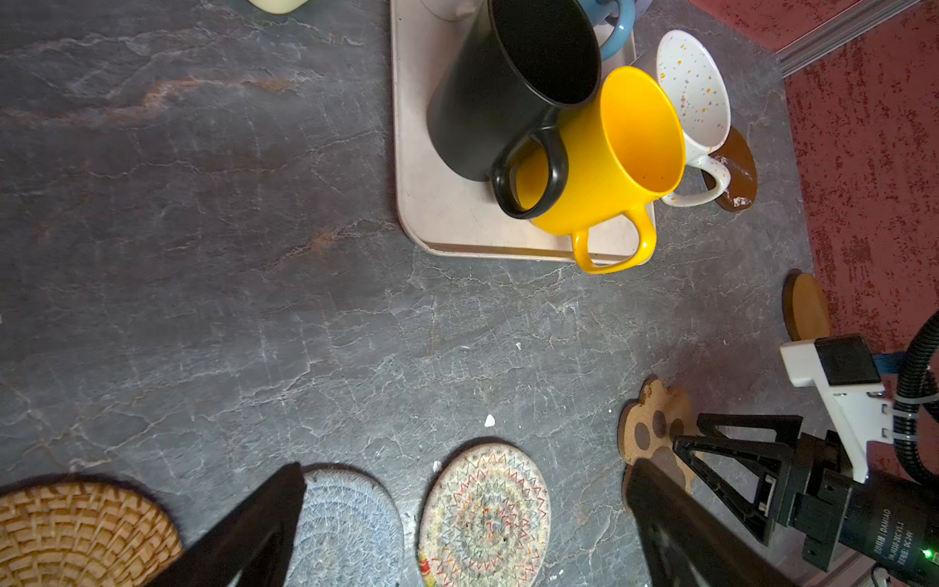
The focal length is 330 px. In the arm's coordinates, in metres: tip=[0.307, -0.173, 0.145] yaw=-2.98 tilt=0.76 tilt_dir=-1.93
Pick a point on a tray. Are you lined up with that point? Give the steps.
Tray: at (451, 216)
Going straight down, the gripper lands at: (373, 409)
Error right in the image ~ 0.052 m
Error up in the image ~ 0.130 m
Image right, in the arm's axes = (cos(yaw), sin(yaw)) = (cos(-2.98), sin(-2.98)) = (-0.987, -0.161)
Image up, in the arm's axes = (-sin(yaw), cos(yaw)) = (0.161, -0.987)
Move = error right * image right + error up * image up = 0.052 * (-0.987, -0.161) + 0.130 * (0.161, -0.987) = (-0.030, -0.137) m
Goal = tip + move = (0.307, -0.173) + (-0.030, -0.137) = (0.277, -0.310) m
Distance to move = sqrt((-0.030)**2 + (-0.137)**2) = 0.140 m
Lined up (within 0.02 m)? 0.140 >= 0.02, so no
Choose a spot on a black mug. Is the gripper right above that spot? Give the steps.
Black mug: at (500, 111)
Going straight down, the gripper lands at: (373, 409)
Error right in the image ~ 0.051 m
Error up in the image ~ 0.165 m
Image right, in the arm's axes = (cos(yaw), sin(yaw)) = (cos(-2.98), sin(-2.98)) = (-0.987, -0.161)
Image up, in the arm's axes = (-sin(yaw), cos(yaw)) = (0.161, -0.987)
Move = error right * image right + error up * image up = 0.051 * (-0.987, -0.161) + 0.165 * (0.161, -0.987) = (-0.024, -0.171) m
Goal = tip + move = (0.307, -0.173) + (-0.024, -0.171) = (0.283, -0.344) m
Distance to move = sqrt((-0.024)**2 + (-0.171)**2) = 0.173 m
Lined up (within 0.02 m)? 0.173 >= 0.02, so no
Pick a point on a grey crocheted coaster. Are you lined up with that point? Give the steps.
Grey crocheted coaster: at (350, 536)
Going straight down, the gripper lands at: (373, 409)
Error right in the image ~ -0.011 m
Error up in the image ~ -0.067 m
Image right, in the arm's axes = (cos(yaw), sin(yaw)) = (cos(-2.98), sin(-2.98)) = (-0.987, -0.161)
Image up, in the arm's axes = (-sin(yaw), cos(yaw)) = (0.161, -0.987)
Move = error right * image right + error up * image up = -0.011 * (-0.987, -0.161) + (-0.067) * (0.161, -0.987) = (0.000, 0.068) m
Goal = tip + move = (0.307, -0.173) + (0.000, 0.068) = (0.307, -0.105) m
Distance to move = sqrt(0.000**2 + 0.068**2) = 0.068 m
Lined up (within 0.02 m)? 0.068 >= 0.02, so no
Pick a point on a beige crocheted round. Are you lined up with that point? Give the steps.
Beige crocheted round: at (86, 534)
Going straight down, the gripper lands at: (373, 409)
Error right in the image ~ -0.128 m
Error up in the image ~ -0.043 m
Image right, in the arm's axes = (cos(yaw), sin(yaw)) = (cos(-2.98), sin(-2.98)) = (-0.987, -0.161)
Image up, in the arm's axes = (-sin(yaw), cos(yaw)) = (0.161, -0.987)
Move = error right * image right + error up * image up = -0.128 * (-0.987, -0.161) + (-0.043) * (0.161, -0.987) = (0.119, 0.063) m
Goal = tip + move = (0.307, -0.173) + (0.119, 0.063) = (0.426, -0.110) m
Distance to move = sqrt(0.119**2 + 0.063**2) = 0.135 m
Lined up (within 0.02 m)? 0.135 >= 0.02, so no
